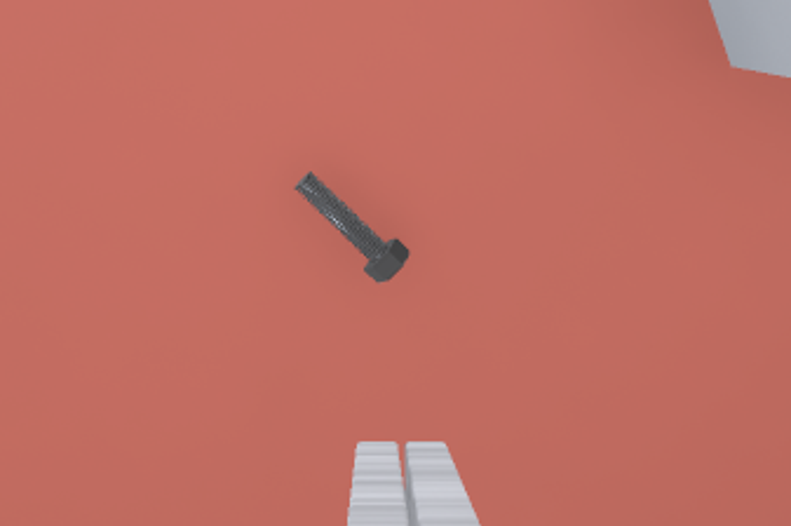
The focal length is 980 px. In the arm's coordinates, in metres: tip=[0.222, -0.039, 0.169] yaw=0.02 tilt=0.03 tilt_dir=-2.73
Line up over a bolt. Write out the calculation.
Bolt: pixel (355, 231)
Where the gripper would land: (383, 295)
Gap right in the image ≈ -0.007 m
Gap up in the image ≈ 0.017 m
Image right, in the arm's axes = (cos(yaw), sin(yaw)) = (cos(0.02), sin(0.02)) = (1.000, 0.020)
Image up, in the arm's axes = (-sin(yaw), cos(yaw)) = (-0.020, 1.000)
Move = gap right × image right + gap up × image up = -0.007 × (1.000, 0.020) + 0.017 × (-0.020, 1.000) = (-0.007, 0.017) m
Goal = tip + move = (0.222, -0.039) + (-0.007, 0.017) = (0.215, -0.022) m
Distance to move = √((-0.007)² + 0.017²) = 0.018 m
Lined up to begin with (within 0.02 m)? 0.018 < 0.02, so yes
